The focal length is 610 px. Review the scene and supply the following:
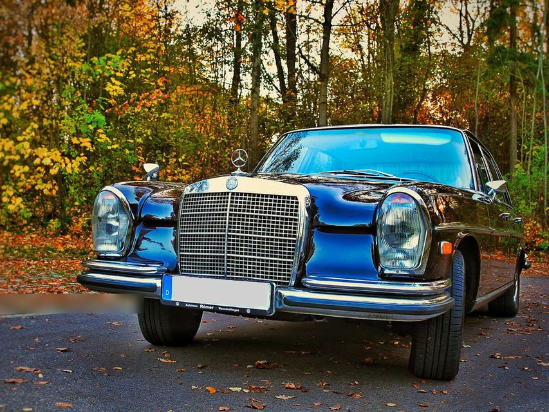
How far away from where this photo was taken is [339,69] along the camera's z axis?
23.8 metres

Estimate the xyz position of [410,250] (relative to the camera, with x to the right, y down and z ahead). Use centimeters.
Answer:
(73, 24, 329)

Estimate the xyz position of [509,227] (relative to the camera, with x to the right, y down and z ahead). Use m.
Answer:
(2.26, 0.21, 5.89)

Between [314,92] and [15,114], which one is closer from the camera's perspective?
[15,114]

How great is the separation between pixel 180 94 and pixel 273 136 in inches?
268

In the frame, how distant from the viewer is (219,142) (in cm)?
1624

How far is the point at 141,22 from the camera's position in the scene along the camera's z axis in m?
4.02

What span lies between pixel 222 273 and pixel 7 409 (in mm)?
2485

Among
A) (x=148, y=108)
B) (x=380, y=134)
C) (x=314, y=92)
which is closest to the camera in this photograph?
(x=380, y=134)

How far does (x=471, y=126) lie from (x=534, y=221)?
8.15 m

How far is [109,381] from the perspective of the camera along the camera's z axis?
351 centimetres

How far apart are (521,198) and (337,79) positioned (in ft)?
31.9

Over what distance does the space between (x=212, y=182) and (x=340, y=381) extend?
147 cm

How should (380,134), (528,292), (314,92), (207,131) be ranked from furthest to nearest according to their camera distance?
1. (314,92)
2. (207,131)
3. (528,292)
4. (380,134)

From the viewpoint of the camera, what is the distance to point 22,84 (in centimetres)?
120

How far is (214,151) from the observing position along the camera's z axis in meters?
15.9

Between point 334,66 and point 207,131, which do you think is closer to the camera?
point 207,131

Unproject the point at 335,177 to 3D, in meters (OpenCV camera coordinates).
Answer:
(0.42, -0.19, 4.15)

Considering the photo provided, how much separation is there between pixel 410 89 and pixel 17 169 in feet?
72.7

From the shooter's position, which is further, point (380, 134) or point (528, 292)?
point (528, 292)

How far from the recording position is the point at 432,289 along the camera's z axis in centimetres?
327

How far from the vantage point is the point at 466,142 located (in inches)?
197

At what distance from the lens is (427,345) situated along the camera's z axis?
3.72 metres
